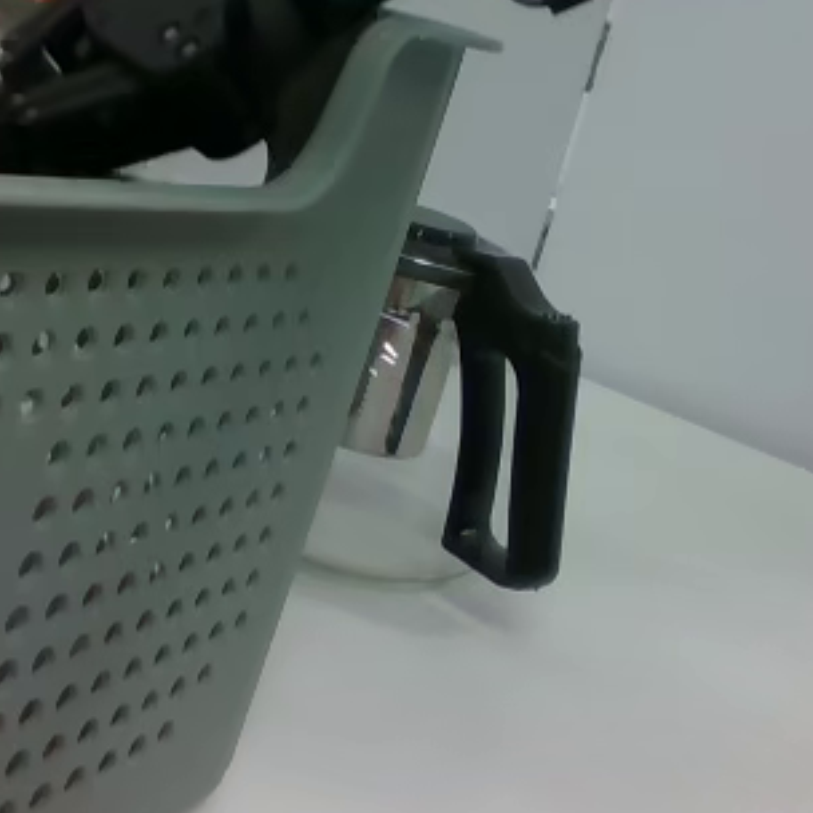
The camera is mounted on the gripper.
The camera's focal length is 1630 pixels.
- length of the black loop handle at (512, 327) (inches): 4.3
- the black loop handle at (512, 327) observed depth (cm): 53.1
